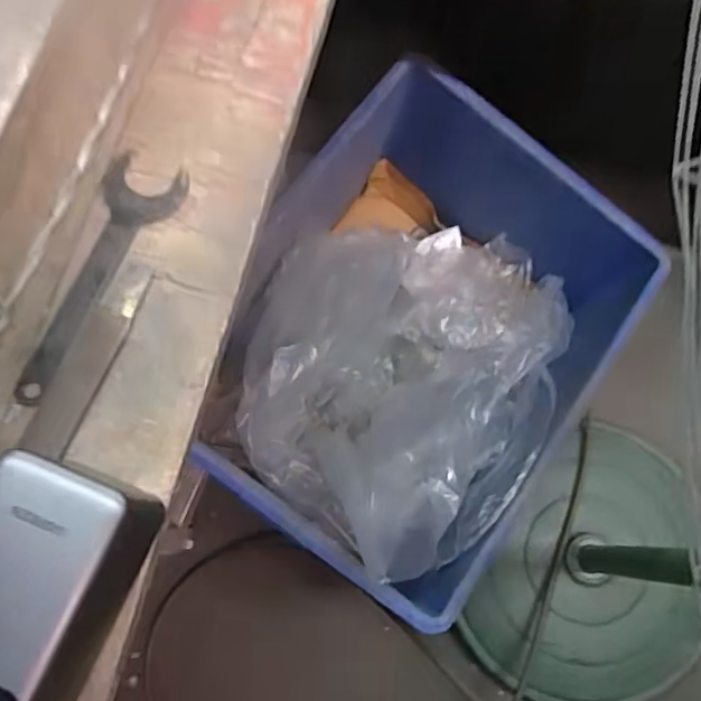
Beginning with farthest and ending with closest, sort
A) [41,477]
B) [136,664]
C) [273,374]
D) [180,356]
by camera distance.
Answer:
[136,664] → [273,374] → [180,356] → [41,477]

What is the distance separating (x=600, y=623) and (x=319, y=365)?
1.831ft

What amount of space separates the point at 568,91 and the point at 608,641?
3.295 ft

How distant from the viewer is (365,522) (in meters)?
0.698

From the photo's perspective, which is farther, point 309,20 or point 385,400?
point 385,400

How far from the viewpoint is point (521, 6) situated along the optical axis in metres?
1.299

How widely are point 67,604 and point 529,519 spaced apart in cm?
79.6

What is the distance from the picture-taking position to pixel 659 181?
1.155 meters

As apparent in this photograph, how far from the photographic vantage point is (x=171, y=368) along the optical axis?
29.5cm

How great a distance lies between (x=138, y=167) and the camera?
326 millimetres

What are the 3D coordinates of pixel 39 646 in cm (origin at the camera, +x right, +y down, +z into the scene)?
(-10.7, 10.2, 21.8)

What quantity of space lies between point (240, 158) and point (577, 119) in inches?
43.46

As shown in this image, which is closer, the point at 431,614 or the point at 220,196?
the point at 220,196

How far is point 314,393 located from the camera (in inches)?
31.53

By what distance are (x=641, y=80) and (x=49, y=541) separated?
4.222 ft

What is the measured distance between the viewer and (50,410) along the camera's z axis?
0.290 m

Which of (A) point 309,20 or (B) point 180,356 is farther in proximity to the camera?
(A) point 309,20

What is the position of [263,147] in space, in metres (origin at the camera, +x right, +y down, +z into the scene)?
(-0.044, -0.103, 0.331)

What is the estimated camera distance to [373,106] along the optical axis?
0.735 meters

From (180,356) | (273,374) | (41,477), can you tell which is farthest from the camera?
(273,374)

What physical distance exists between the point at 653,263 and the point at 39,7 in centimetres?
72.6

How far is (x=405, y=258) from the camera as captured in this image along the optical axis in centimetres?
88.8

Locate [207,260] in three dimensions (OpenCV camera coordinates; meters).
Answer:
(-0.069, -0.043, 0.313)
